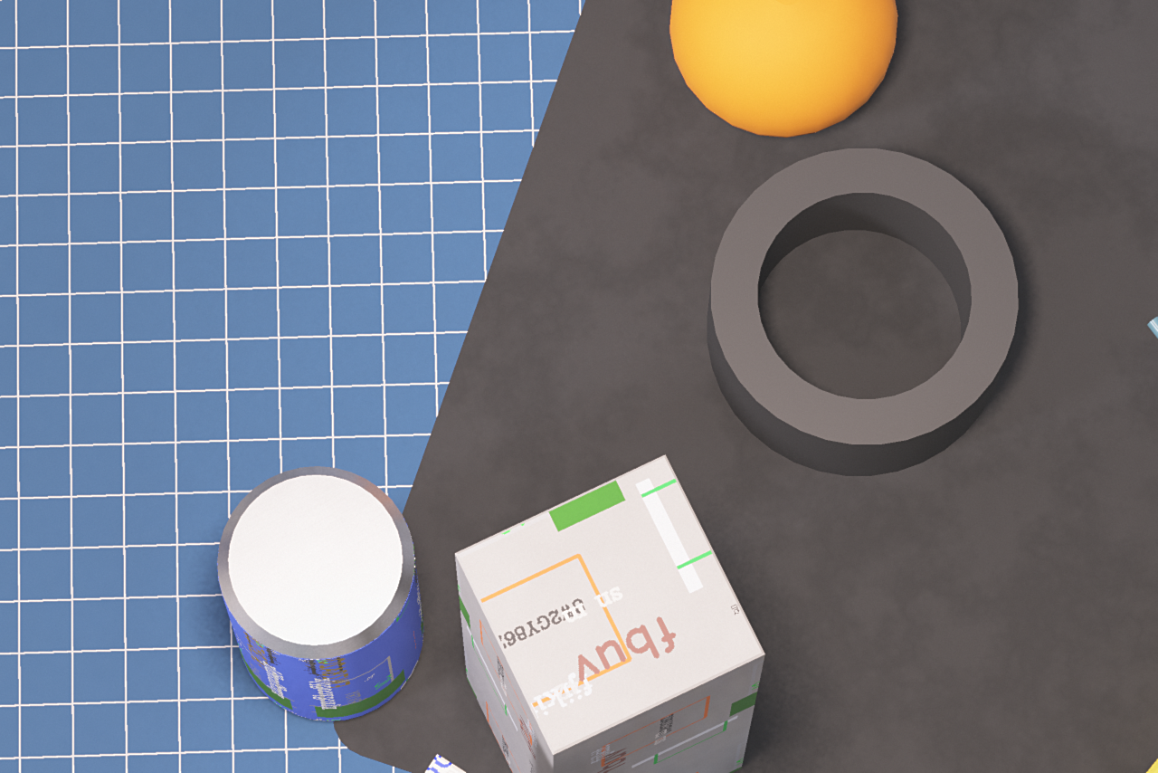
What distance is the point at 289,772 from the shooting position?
1.747m

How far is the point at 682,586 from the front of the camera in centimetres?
155.0

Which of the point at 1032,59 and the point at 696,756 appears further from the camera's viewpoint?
the point at 1032,59

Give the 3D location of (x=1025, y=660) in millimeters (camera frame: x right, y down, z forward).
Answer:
(160, 98, 1758)

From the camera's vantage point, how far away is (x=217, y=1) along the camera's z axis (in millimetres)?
1818

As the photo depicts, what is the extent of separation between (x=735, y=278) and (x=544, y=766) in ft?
0.756

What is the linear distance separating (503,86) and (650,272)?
8.9 cm

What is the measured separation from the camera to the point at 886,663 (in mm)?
1757

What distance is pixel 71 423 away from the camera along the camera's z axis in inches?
70.01

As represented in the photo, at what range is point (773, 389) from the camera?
173.2 cm

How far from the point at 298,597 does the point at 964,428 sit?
0.272m

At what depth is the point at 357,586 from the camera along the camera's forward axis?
163.9cm

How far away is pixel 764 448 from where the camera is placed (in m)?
1.777

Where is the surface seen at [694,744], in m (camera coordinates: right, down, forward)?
(0.039, 0.120, 1.647)

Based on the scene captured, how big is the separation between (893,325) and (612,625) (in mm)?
280
